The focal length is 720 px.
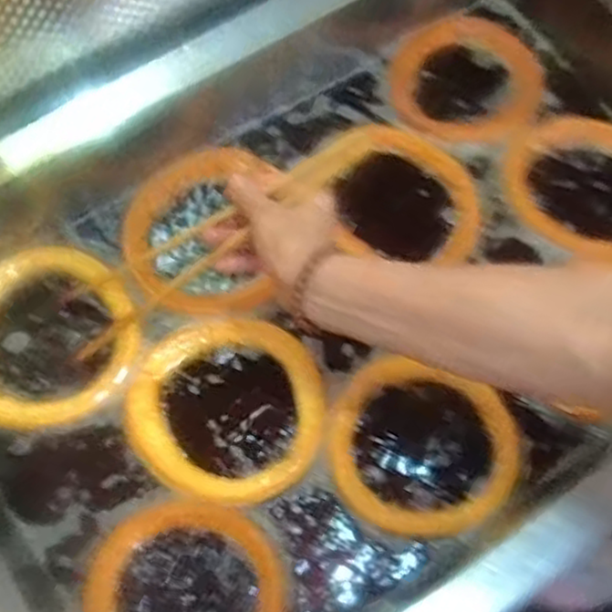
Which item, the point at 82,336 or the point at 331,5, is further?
the point at 331,5

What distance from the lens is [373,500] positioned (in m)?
0.640

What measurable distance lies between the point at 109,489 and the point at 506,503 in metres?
0.353

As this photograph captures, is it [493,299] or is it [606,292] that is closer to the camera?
[606,292]

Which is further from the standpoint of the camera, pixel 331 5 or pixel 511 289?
pixel 331 5

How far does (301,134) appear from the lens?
79.4 cm

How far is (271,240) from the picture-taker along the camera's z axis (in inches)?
20.52

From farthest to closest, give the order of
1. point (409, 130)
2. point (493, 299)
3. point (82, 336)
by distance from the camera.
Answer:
point (409, 130) → point (82, 336) → point (493, 299)

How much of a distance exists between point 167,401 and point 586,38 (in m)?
0.592

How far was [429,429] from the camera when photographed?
0.668 m

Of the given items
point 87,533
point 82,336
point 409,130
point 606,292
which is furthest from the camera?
point 409,130

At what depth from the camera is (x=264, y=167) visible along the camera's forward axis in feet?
2.542

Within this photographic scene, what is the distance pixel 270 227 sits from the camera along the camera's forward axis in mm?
528

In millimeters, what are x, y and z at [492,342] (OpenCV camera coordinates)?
(110, 23, 423)

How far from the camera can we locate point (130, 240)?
0.738m

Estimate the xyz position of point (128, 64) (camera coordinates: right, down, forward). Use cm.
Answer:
(-17.5, -23.5, 74.3)

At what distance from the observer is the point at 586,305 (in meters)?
0.391

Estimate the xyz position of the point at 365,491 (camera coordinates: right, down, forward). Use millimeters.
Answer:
(54, 170, 644)

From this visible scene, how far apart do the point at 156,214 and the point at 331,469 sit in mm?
314

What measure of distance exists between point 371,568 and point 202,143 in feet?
1.520

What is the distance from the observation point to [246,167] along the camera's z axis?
76.6cm

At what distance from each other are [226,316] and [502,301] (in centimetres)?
33.1

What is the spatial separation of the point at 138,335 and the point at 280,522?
0.723 feet
